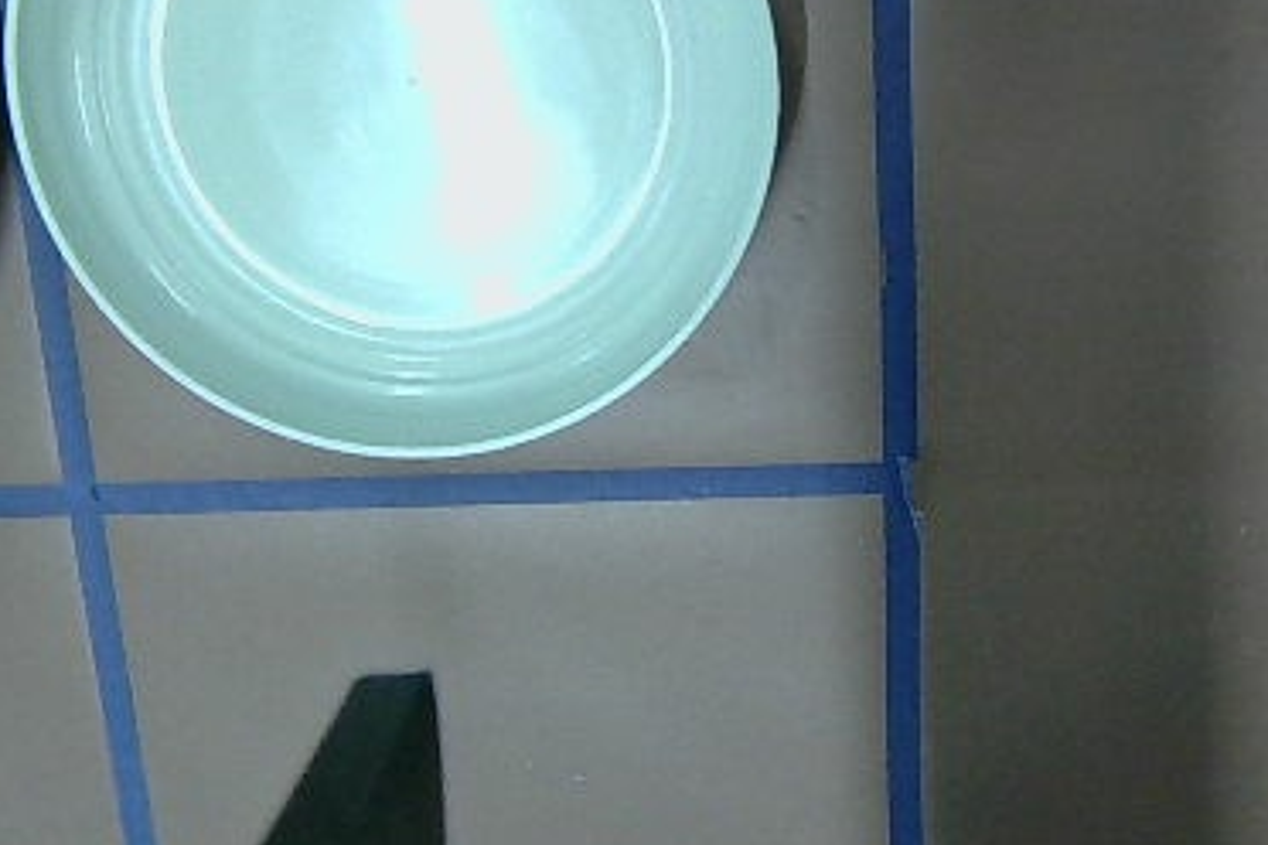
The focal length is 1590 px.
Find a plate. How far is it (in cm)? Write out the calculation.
Location: (397, 80)
Edge pixels: (8, 71), (775, 71)
Apparent size = 775 - 8 = 767 px
Physical size: about 19.4 cm
Depth = focal length * physical size / apparent size = 1590 * 19.4 / 767 = 40.2 cm
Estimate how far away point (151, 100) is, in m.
0.420
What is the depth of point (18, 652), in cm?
47.8
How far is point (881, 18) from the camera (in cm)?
42.0
